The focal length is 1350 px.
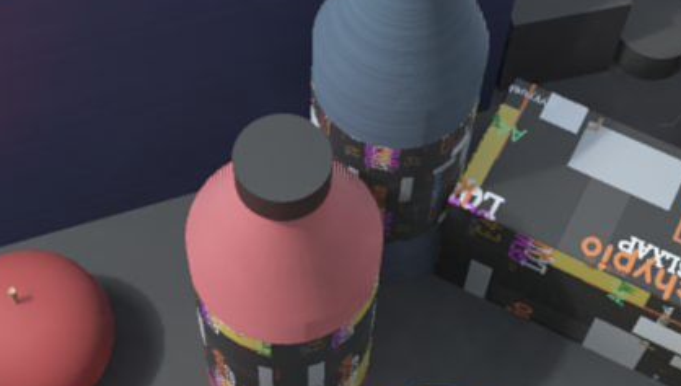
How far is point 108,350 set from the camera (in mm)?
518

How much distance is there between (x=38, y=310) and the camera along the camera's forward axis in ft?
1.627

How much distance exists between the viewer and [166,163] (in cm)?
55.7

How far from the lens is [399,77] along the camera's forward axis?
436 mm

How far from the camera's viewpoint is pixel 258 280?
0.424 meters

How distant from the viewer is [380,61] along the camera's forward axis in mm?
433

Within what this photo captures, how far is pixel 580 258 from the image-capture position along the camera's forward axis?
50.0 cm
